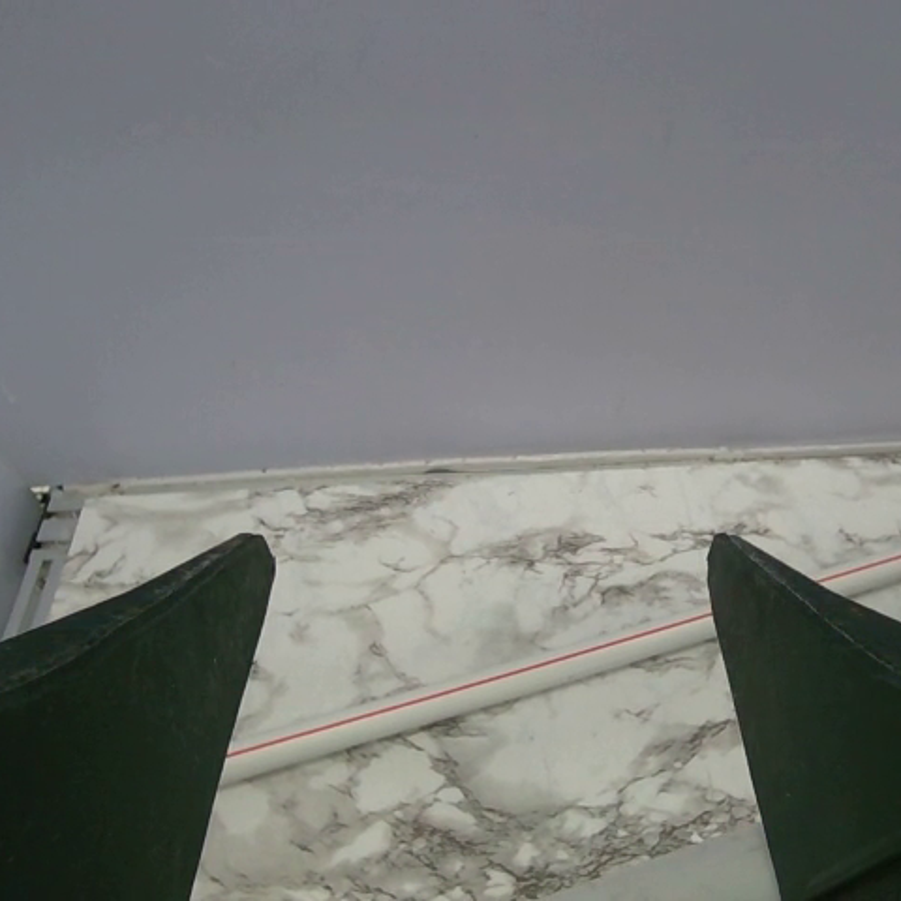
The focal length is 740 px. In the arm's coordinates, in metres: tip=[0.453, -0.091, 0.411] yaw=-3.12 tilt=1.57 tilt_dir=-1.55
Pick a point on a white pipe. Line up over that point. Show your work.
White pipe: at (397, 714)
Where the gripper would land: (475, 897)
Gap right in the picture ≈ -0.058 m
Gap up in the picture ≈ 0.108 m
Picture right, in the arm's axes = (cos(yaw), sin(yaw)) = (cos(-3.12), sin(-3.12)) = (-1.000, -0.022)
Picture up, in the arm's axes = (-sin(yaw), cos(yaw)) = (0.022, -1.000)
Move = gap right · picture right + gap up · picture up = -0.058 · (-1.000, -0.022) + 0.108 · (0.022, -1.000) = (0.060, -0.107) m
Goal = tip + move = (0.453, -0.091) + (0.060, -0.107) = (0.513, -0.198) m
Distance to move = √(0.060² + (-0.107)²) = 0.123 m
Lined up before moving (within 0.02 m)? 0.123 ≥ 0.02, so no
